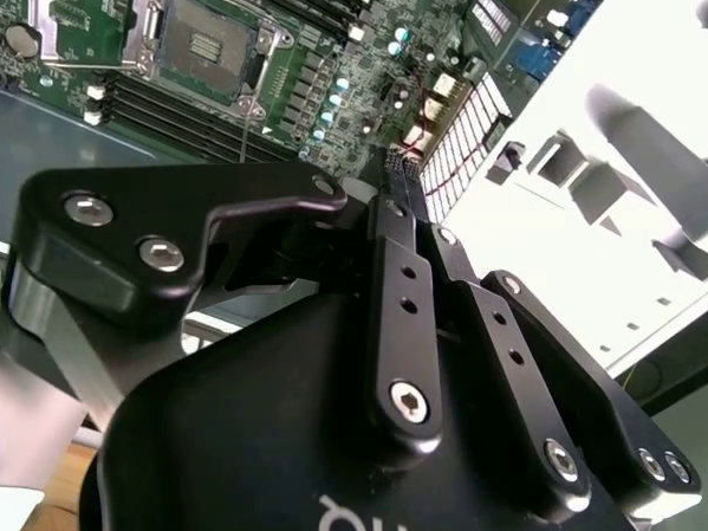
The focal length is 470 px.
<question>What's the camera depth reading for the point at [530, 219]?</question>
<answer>The point at [530, 219] sits about 40.6 cm away.</answer>
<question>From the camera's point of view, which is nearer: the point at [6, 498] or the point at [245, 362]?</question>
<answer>That's the point at [245, 362].</answer>
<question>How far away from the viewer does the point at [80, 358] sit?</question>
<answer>Depth: 7.2 cm.</answer>
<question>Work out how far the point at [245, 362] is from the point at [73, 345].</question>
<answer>Best guess: 2.7 cm.</answer>
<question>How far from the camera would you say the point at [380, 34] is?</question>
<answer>Somewhere near 30.1 cm.</answer>
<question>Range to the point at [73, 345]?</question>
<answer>7.2 cm, roughly.</answer>
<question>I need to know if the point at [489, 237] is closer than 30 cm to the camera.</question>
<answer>no</answer>
